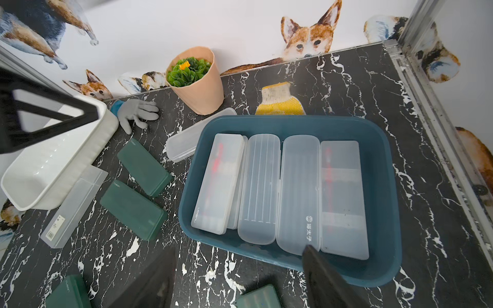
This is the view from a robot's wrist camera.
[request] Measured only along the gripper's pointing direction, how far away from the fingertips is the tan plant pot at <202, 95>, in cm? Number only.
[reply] 39.5
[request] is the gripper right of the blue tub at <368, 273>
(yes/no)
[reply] No.
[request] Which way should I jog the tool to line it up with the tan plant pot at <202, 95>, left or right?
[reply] left
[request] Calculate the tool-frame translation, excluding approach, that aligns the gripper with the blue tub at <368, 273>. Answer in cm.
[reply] right: 18.2, down: 15.9
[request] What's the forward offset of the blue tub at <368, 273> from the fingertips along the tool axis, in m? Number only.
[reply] 0.087
